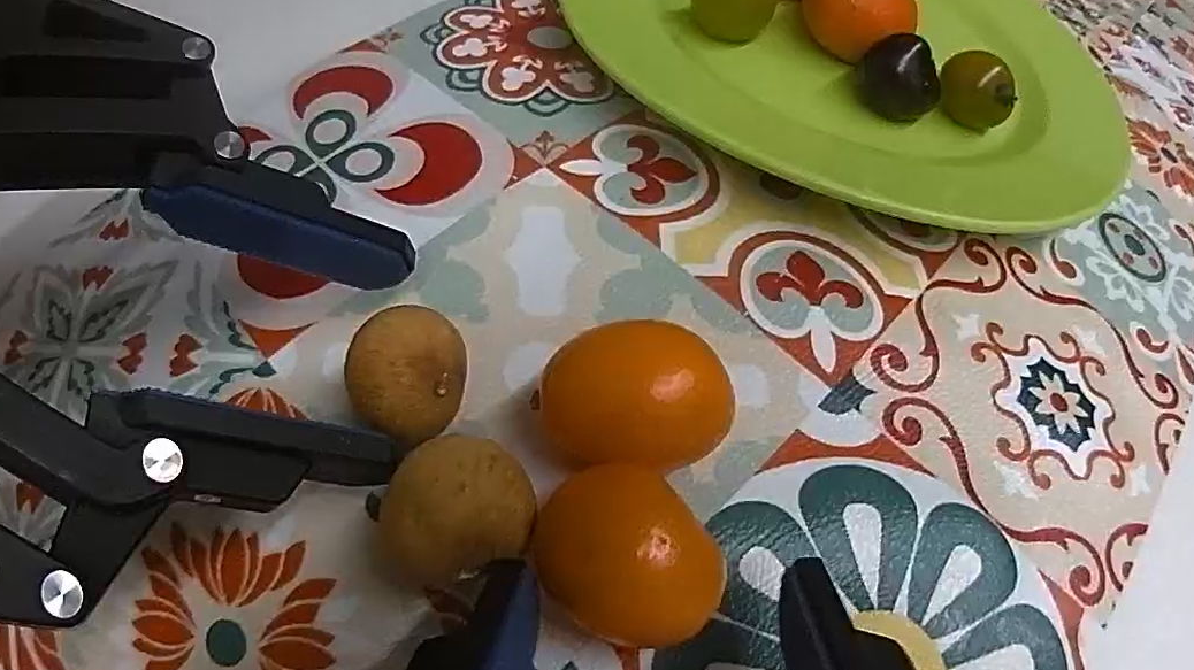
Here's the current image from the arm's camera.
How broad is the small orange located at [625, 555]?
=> Approximately 1.4 inches.
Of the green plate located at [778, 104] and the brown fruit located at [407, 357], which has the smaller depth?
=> The brown fruit.
